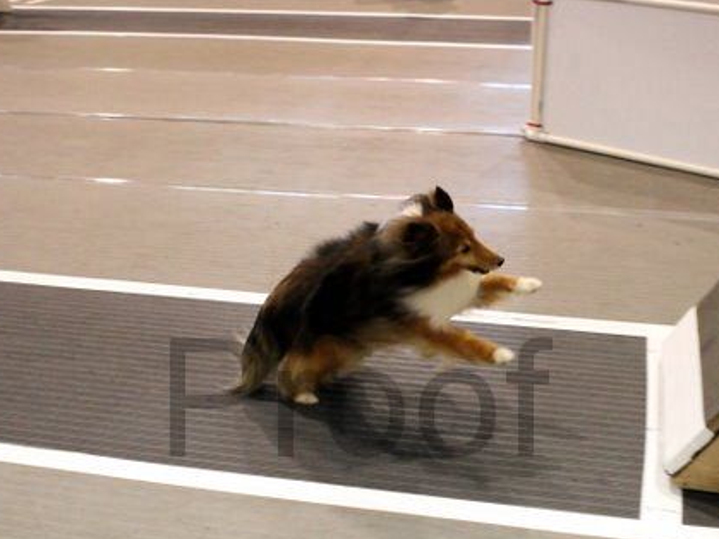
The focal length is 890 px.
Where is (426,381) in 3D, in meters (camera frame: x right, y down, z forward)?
(0.19, 0.32, 2.51)

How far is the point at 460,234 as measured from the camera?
2.16 m

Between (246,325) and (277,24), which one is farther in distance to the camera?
(277,24)

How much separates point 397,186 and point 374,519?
2012 millimetres

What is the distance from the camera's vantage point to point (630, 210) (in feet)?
11.5

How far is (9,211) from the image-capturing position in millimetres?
3744

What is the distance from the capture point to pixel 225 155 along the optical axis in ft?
13.9

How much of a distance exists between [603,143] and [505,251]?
3.48 feet

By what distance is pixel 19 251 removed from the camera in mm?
3402

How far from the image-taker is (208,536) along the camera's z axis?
2.02m

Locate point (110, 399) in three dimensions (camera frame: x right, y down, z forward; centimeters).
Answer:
(-70, 36, 251)

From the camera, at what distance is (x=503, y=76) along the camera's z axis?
202 inches

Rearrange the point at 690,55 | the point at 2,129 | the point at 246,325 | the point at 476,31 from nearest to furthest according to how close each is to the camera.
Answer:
the point at 246,325, the point at 690,55, the point at 2,129, the point at 476,31

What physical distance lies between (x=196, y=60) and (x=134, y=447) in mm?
3811

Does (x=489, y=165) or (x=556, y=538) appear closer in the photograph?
(x=556, y=538)

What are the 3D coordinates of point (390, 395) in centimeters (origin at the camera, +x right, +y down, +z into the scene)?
(8, 35, 246)

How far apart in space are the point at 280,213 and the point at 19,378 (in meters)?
1.32

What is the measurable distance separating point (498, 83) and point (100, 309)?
2885 mm

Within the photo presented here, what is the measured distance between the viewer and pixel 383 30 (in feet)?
20.2

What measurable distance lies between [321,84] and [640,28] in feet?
6.45

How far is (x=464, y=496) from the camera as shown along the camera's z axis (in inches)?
83.0

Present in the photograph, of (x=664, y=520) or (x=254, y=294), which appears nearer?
(x=664, y=520)

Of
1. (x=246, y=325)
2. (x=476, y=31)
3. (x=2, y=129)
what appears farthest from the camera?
(x=476, y=31)
